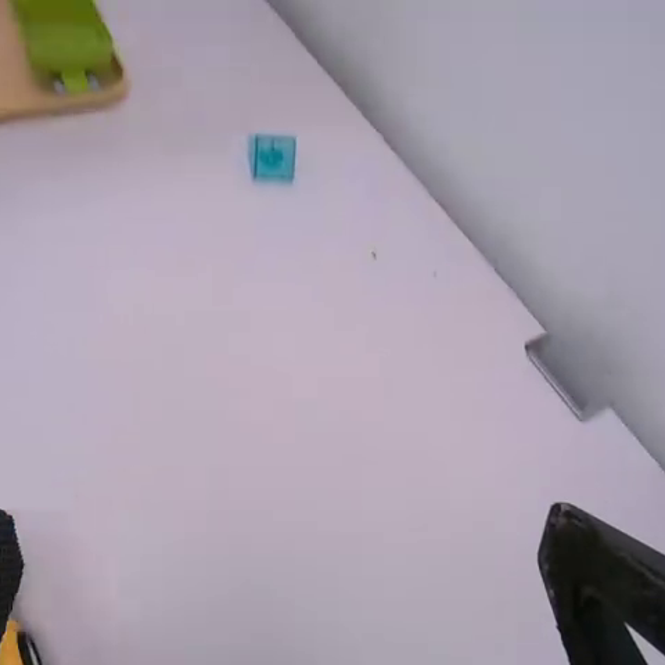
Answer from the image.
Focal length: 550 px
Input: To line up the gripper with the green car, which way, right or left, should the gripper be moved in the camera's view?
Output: left
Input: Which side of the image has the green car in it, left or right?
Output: left
